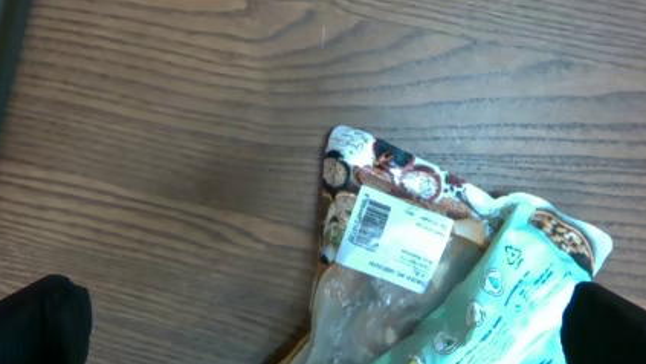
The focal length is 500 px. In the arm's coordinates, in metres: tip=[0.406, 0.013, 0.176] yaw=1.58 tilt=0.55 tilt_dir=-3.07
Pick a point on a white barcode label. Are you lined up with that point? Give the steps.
White barcode label: at (397, 234)
Going straight down, the gripper lands at: (330, 227)
Gap right in the picture: about 0.033 m
Gap up in the picture: about -0.003 m
Picture right, in the arm's axes = (cos(yaw), sin(yaw)) = (cos(1.58), sin(1.58)) = (-0.009, 1.000)
Picture up, in the arm's axes = (-sin(yaw), cos(yaw)) = (-1.000, -0.009)
Move = gap right * picture right + gap up * picture up = 0.033 * (-0.009, 1.000) + (-0.003) * (-1.000, -0.009) = (0.003, 0.033) m
New position = tip + move = (0.406, 0.013) + (0.003, 0.033) = (0.409, 0.046) m
Length of the move = sqrt(0.003^2 + 0.033^2) = 0.033 m
Lined up (within 0.02 m)? 0.033 >= 0.02, so no
